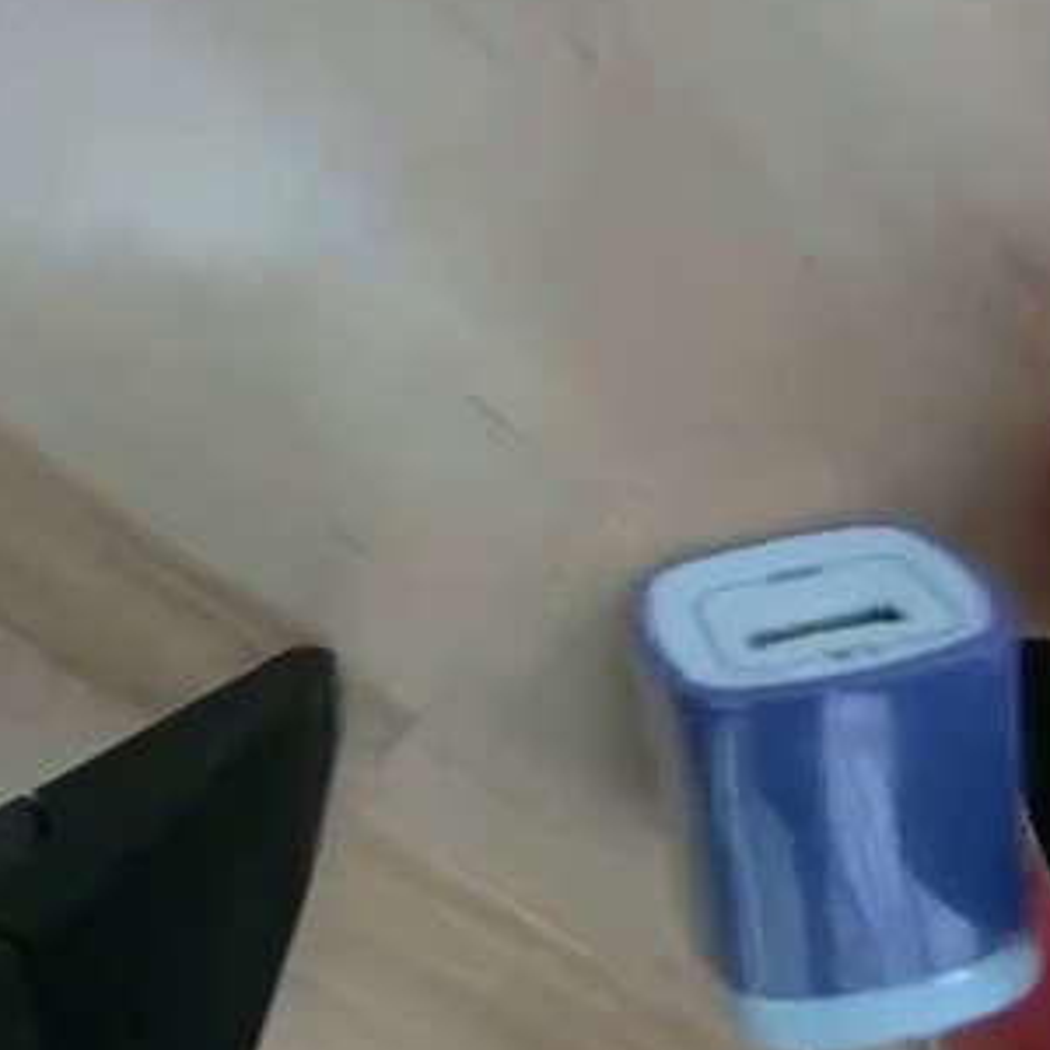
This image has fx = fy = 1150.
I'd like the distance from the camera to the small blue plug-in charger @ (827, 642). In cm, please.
9.0 cm, roughly.
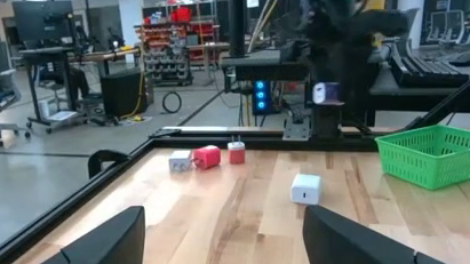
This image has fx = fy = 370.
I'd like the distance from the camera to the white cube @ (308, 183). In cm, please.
52.1 cm, roughly.
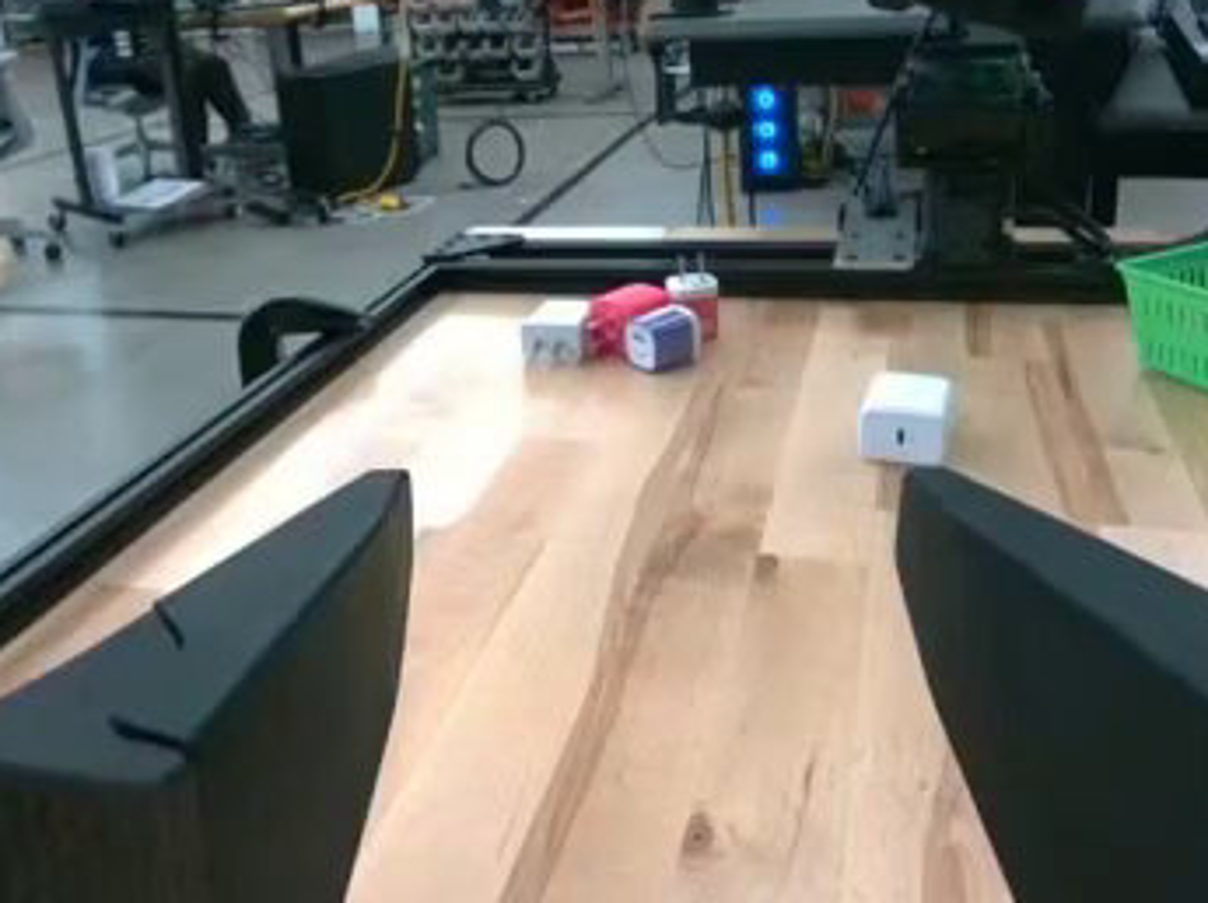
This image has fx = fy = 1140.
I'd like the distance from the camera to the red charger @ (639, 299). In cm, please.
68.1 cm, roughly.
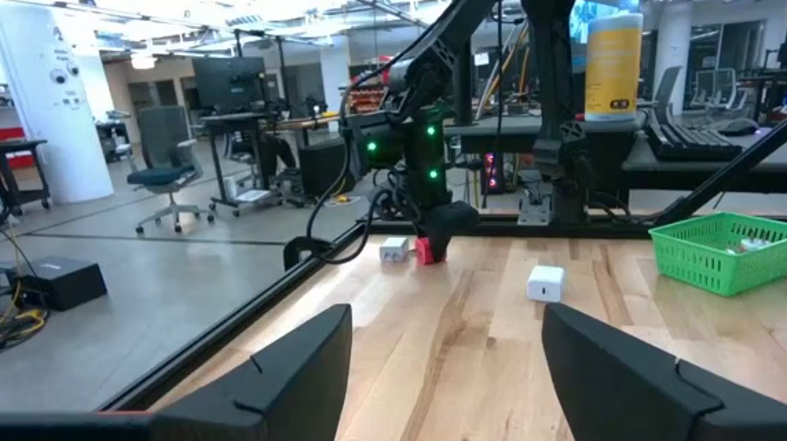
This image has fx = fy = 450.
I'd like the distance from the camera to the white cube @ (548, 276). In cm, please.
52.2 cm, roughly.
